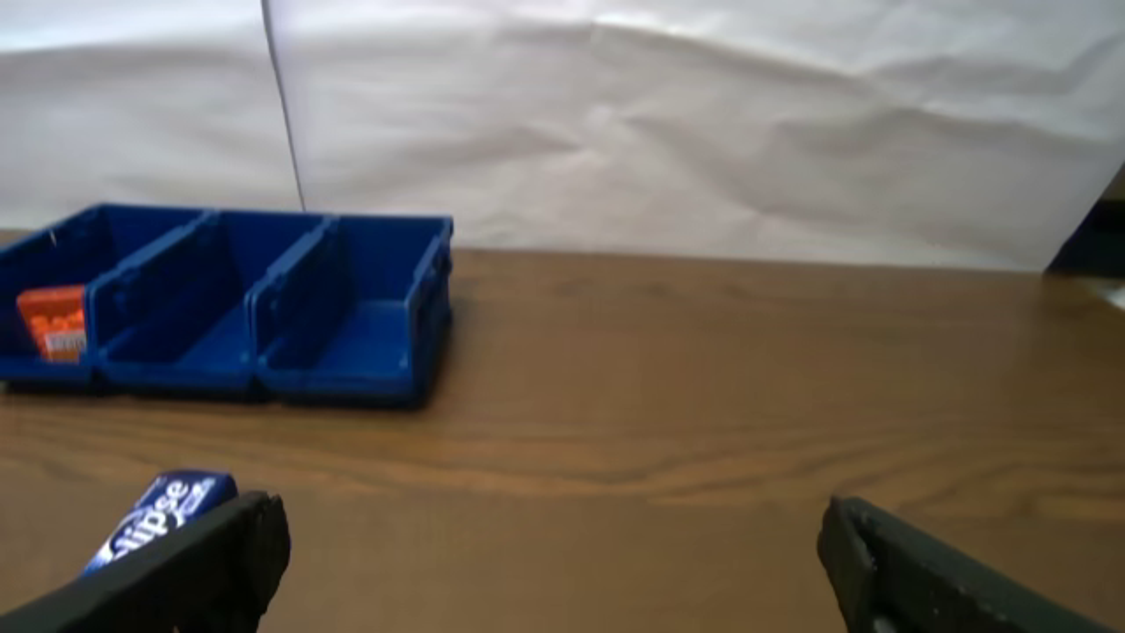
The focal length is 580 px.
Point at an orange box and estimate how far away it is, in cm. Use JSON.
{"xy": [53, 313], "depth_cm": 37.2}
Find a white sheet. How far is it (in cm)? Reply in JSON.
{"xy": [818, 130], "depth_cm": 53.1}
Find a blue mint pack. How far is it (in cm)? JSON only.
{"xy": [185, 493], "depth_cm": 28.0}
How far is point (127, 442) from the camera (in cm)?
34.9
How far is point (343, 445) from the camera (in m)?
0.351
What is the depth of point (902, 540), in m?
0.079
